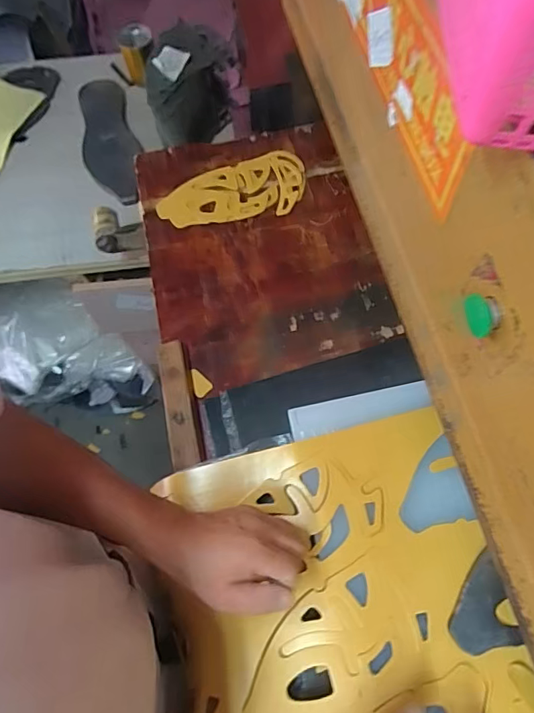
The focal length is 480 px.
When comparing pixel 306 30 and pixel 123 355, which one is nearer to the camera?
pixel 306 30

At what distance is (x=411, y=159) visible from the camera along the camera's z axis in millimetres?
496

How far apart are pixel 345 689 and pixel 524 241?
1.465 ft

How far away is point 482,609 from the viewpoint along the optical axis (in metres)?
0.46

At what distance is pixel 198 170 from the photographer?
0.81m

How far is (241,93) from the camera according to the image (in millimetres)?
1642

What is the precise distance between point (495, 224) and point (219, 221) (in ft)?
1.56

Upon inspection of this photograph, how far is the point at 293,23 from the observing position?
0.80 metres

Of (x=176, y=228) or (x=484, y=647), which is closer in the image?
(x=484, y=647)

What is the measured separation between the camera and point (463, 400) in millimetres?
481

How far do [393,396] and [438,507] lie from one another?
0.14 m

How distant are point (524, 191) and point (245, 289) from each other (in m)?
0.44

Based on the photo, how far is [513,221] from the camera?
1.127 feet

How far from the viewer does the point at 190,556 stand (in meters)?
0.43

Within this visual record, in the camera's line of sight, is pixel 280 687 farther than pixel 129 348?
No

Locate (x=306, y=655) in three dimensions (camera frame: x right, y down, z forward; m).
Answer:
(0.042, 0.305, 0.483)

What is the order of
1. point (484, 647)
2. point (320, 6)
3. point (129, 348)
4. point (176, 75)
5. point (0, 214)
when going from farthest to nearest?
point (129, 348), point (0, 214), point (176, 75), point (320, 6), point (484, 647)

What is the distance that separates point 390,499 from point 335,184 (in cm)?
49.9

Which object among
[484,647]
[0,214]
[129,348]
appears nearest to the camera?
[484,647]

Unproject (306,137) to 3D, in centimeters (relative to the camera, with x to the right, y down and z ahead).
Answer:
(6.9, -36.5, 80.5)

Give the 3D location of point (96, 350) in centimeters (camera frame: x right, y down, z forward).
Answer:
(-44.9, -1.6, 133.1)

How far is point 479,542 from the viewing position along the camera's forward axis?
505 mm

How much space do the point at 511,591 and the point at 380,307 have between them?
385 mm
